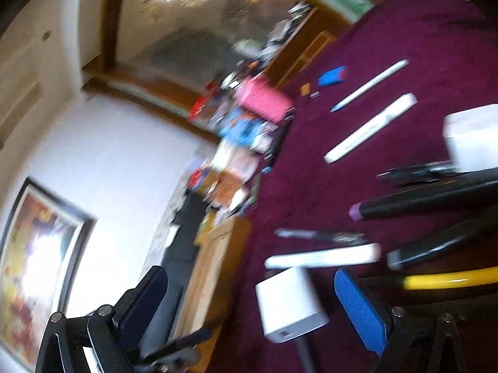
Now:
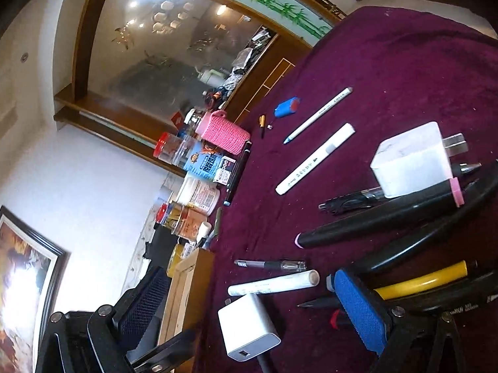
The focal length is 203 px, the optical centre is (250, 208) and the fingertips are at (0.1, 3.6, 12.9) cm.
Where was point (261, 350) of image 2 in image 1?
[304, 331]
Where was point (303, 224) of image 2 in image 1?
[359, 195]
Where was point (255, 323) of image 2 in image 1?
[299, 301]
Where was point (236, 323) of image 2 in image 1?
[278, 299]
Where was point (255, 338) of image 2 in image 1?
[300, 318]
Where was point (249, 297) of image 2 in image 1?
[294, 271]
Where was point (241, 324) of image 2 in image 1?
[283, 301]
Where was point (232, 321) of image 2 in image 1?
[274, 296]
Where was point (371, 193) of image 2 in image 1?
[439, 166]
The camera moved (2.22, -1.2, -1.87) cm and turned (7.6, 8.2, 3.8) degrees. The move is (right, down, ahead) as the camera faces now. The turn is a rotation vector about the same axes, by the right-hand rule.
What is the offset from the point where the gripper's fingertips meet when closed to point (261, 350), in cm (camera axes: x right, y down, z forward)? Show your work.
Match in image 1: (304, 331)
Lens distortion: too large to triangulate
Estimated depth ≈ 14.6 cm
Right of the camera ≈ 1.0 cm
Down from the camera ≈ 12.6 cm
From the fingertips = (right, down, depth) - fingertips = (1.0, 12.6, 14.6) - (0.1, 3.6, 12.9) = (0.9, 9.0, 1.7) cm
If I closed now, would that point be between the fingertips? no
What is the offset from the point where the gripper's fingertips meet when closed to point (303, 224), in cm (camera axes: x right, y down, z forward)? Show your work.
Match in image 1: (359, 195)
Lens distortion: too large to triangulate
Estimated depth ≈ 20.1 cm
Right of the camera ≈ 5.5 cm
Down from the camera ≈ 1.7 cm
From the fingertips = (right, down, depth) - fingertips = (5.5, 1.7, 20.1) - (0.1, 3.6, 12.9) = (5.4, -1.9, 7.2) cm
If I closed now, would that point be between the fingertips? no
